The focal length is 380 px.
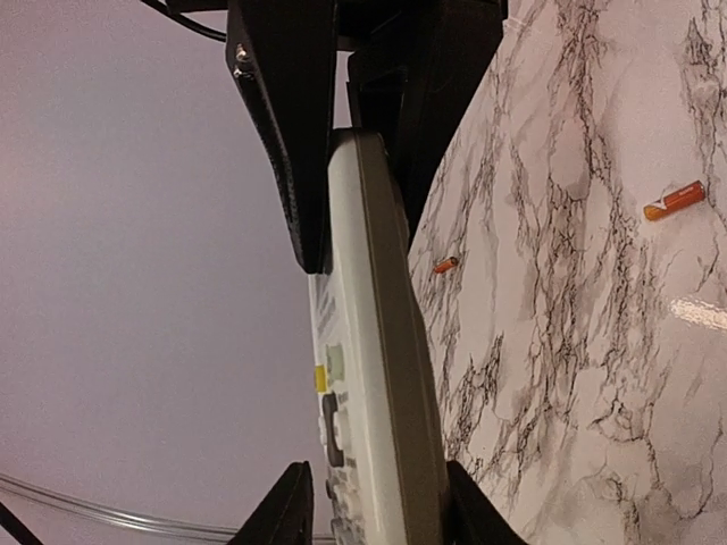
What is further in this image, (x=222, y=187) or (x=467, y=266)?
(x=222, y=187)

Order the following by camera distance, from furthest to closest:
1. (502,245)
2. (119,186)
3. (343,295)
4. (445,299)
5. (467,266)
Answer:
1. (119,186)
2. (445,299)
3. (467,266)
4. (502,245)
5. (343,295)

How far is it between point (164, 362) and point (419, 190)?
66.6 cm

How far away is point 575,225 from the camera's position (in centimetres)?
26.8

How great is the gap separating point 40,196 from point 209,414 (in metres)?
0.522

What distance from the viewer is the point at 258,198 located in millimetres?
612

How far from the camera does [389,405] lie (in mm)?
66

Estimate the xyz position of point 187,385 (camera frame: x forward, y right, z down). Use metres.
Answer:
(0.631, -0.334, 0.192)

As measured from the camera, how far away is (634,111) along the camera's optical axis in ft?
0.695

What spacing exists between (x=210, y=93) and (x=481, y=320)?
1.828ft

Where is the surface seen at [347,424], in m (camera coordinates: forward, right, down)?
(0.076, -0.005, 0.030)

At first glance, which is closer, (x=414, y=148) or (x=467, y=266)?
(x=414, y=148)

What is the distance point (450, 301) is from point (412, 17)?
38.6 cm

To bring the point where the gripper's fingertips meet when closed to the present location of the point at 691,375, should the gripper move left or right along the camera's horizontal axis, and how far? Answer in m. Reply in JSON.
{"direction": "right", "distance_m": 0.175}

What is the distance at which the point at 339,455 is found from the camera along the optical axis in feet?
0.265

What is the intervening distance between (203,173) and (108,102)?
0.236 m

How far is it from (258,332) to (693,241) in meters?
0.624

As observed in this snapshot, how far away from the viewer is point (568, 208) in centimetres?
27.6

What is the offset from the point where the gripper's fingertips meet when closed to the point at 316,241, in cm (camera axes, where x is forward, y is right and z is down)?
(0.5, -1.5, -6.3)

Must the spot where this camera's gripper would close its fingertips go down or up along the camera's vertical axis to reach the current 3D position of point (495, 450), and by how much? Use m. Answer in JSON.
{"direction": "down", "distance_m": 0.100}

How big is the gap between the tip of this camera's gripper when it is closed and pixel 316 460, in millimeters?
698

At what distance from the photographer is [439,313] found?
0.473 m

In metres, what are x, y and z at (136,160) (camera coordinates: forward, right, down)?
(0.550, -0.399, -0.204)

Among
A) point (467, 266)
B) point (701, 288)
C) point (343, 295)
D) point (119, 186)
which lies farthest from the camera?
point (119, 186)

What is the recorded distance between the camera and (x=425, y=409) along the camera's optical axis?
6.7 centimetres

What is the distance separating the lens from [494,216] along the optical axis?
1.259 ft

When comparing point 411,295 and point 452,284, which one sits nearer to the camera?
point 411,295
